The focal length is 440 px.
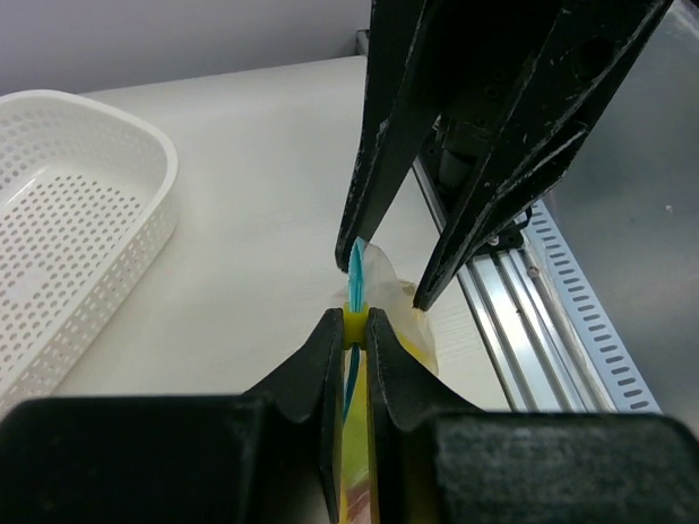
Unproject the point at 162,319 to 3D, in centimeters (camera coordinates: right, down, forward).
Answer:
(-18.1, 5.5, 42.6)

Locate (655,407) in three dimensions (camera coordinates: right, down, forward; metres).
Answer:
(0.278, 0.132, 0.394)

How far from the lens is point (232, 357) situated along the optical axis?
409 millimetres

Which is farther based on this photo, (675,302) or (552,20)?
(675,302)

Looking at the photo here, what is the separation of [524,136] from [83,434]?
0.114 meters

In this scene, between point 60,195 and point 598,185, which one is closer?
point 60,195

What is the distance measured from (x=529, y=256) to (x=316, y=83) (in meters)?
0.364

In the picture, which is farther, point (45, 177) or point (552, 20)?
point (45, 177)

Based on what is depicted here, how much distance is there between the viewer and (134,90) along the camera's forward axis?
0.589 m

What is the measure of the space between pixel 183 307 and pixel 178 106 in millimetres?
293

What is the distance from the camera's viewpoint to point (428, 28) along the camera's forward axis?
11.7 cm

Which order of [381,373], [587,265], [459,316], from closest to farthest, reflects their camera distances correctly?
[381,373] < [459,316] < [587,265]

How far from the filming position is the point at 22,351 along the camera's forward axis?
0.402 m

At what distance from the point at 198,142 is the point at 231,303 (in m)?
0.227

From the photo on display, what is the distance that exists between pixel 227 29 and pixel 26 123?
0.911 feet

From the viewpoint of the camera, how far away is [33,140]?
0.486 m

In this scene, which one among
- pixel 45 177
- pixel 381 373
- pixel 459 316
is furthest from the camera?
pixel 45 177

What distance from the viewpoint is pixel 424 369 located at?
94 mm

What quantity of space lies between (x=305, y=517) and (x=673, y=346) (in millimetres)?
488

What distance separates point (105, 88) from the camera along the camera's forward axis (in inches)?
24.50

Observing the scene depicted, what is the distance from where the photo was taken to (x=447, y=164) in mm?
473

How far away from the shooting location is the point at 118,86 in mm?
623

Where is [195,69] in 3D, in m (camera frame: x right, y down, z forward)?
(-0.221, -0.276, 0.631)
